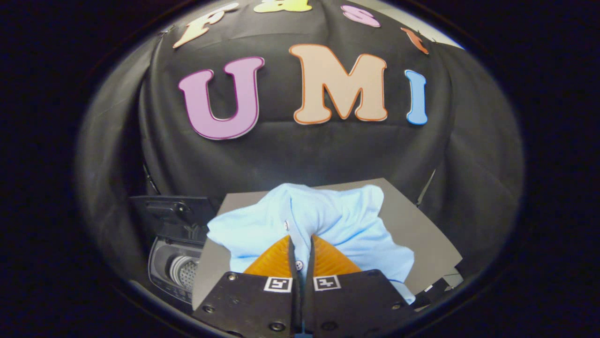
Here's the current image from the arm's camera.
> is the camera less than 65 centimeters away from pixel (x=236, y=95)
Yes.
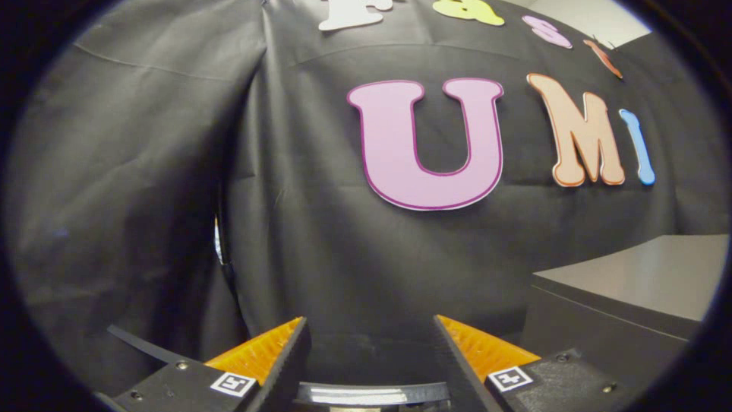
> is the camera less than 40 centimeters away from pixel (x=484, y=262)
Yes.
